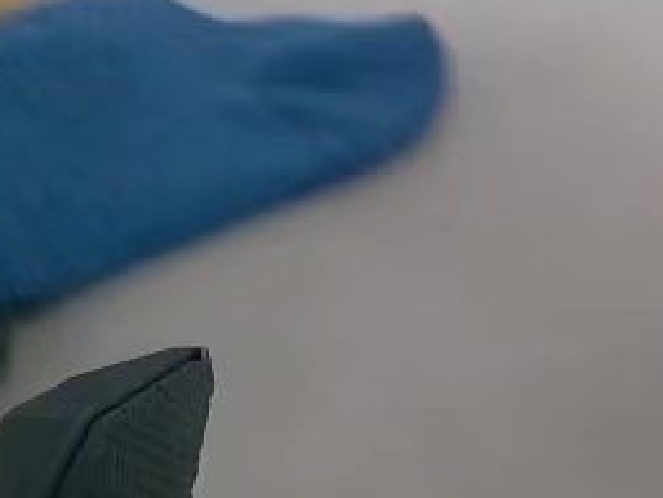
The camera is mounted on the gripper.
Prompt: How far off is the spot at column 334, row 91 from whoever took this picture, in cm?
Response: 20.6 centimeters

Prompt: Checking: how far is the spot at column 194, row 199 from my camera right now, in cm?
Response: 18.5 centimeters

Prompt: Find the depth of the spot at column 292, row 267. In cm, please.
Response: 17.2 centimeters

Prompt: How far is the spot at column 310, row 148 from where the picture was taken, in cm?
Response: 19.3 centimeters

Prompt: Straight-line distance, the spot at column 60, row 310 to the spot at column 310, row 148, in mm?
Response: 54 millimeters

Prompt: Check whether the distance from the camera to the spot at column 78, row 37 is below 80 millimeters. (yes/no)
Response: no

